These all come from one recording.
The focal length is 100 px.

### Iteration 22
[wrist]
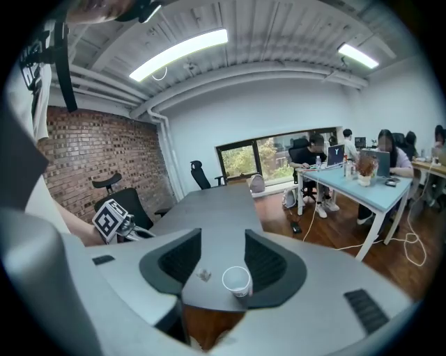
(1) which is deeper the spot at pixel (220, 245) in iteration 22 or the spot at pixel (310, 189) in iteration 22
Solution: the spot at pixel (310, 189) in iteration 22

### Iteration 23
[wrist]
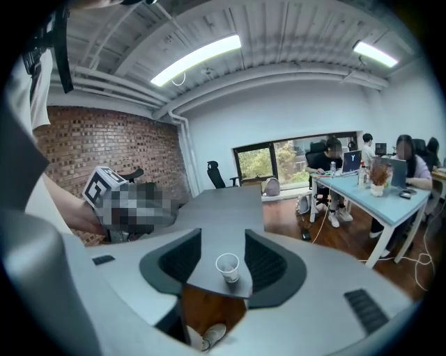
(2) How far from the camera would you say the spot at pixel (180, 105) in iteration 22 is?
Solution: 207 centimeters
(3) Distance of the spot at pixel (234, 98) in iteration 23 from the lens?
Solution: 202 centimeters
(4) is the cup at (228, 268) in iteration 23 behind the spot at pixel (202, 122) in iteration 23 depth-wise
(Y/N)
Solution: N
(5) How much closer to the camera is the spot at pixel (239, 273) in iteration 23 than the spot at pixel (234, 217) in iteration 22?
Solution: 34 centimeters
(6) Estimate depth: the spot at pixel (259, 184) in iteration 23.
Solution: 236 centimeters
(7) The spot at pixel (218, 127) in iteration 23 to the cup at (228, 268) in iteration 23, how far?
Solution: 246 centimeters
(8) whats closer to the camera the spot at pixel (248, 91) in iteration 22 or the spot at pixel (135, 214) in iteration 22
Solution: the spot at pixel (135, 214) in iteration 22
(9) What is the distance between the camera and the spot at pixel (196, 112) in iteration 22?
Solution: 208 centimeters
